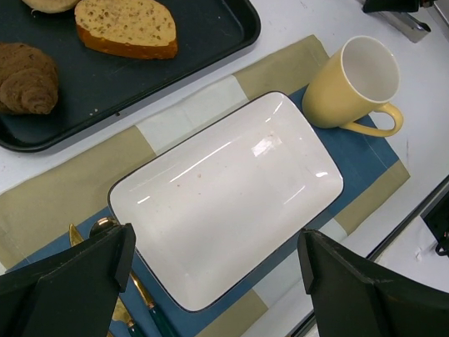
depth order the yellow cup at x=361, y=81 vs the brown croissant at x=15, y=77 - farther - The yellow cup.
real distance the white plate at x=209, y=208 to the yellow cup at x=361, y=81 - 10 inches.
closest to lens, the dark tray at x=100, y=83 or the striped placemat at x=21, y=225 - The striped placemat.
